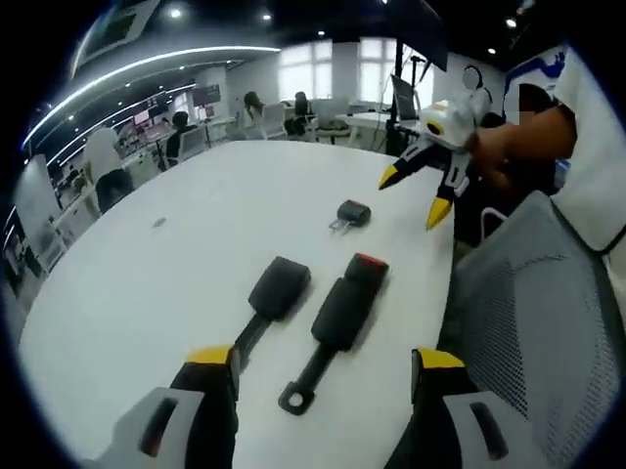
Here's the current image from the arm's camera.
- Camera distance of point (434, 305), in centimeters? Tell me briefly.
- About 23.7 cm.
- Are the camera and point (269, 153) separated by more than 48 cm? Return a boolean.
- True
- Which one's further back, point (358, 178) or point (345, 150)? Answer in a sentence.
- Point (345, 150), it's more distant.
